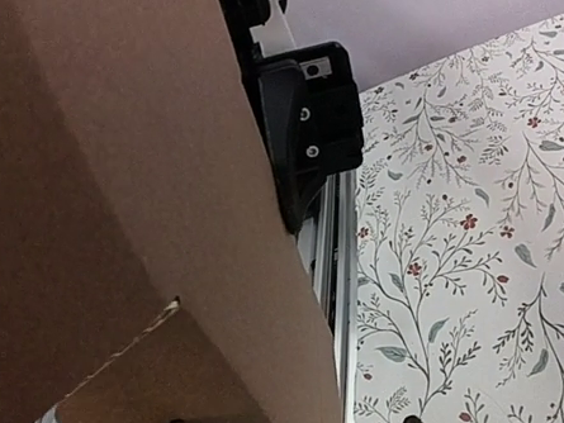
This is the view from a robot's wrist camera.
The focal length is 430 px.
Let me know whether the spot at pixel (549, 171) is farther from the camera than 170 mm. Answer yes or no. -> Yes
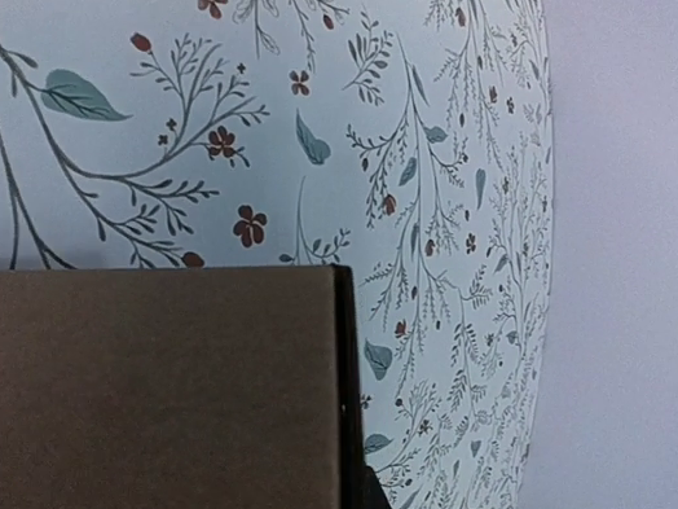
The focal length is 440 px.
Let me know whether the spot at pixel (418, 411) is farther from the camera than 100 mm. Answer yes or no. -> Yes
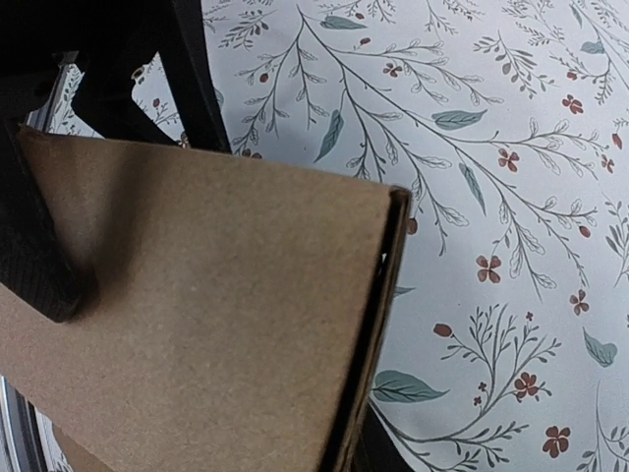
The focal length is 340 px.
Let me know whether the spot at pixel (250, 46) is farther from the camera than 400 mm. Answer yes or no. -> No
